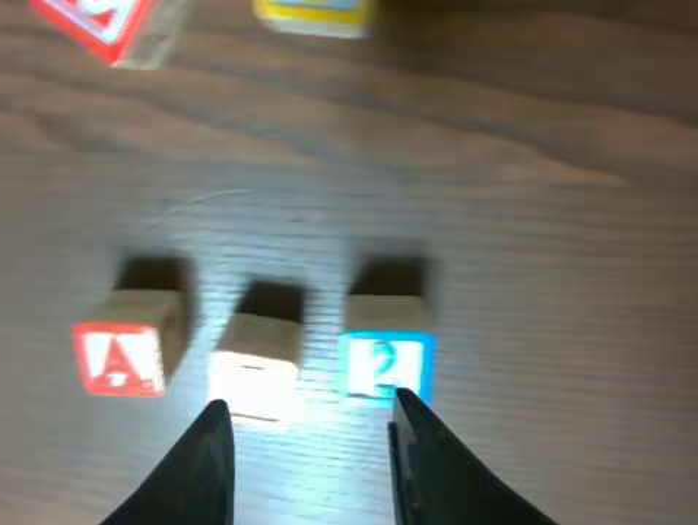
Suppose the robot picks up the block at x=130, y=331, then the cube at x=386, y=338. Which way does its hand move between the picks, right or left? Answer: right
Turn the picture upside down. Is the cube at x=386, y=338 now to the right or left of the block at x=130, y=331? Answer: left
